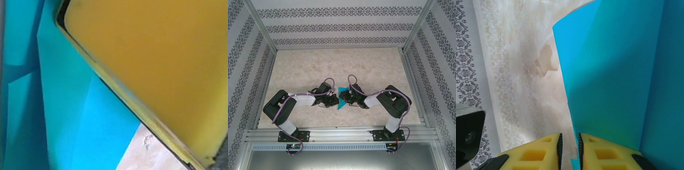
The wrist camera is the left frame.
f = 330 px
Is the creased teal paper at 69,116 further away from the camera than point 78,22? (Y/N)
Y
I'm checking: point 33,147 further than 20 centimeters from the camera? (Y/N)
N
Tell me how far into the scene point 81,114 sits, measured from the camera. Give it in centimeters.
The depth is 10.9 centimeters.
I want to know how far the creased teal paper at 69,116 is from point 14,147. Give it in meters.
~0.020 meters
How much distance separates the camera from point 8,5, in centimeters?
7.7 centimeters, roughly.
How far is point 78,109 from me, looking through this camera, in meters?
It's about 0.106 meters away.
